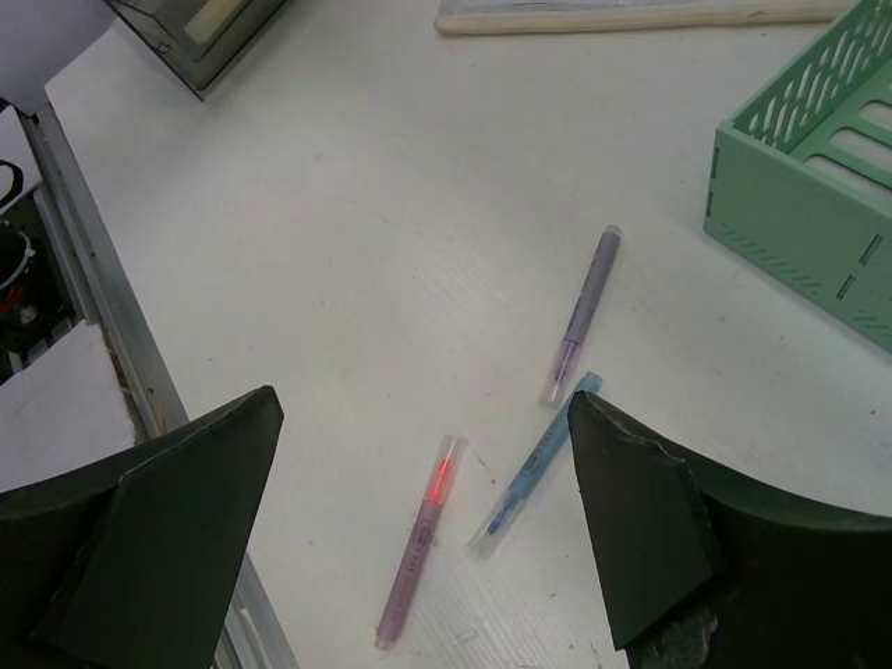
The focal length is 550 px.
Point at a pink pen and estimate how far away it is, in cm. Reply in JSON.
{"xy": [392, 623], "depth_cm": 29.5}
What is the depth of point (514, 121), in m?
0.408
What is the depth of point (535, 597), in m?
0.284
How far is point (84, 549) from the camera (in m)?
0.070
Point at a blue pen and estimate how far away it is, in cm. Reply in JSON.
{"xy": [512, 501], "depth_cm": 30.0}
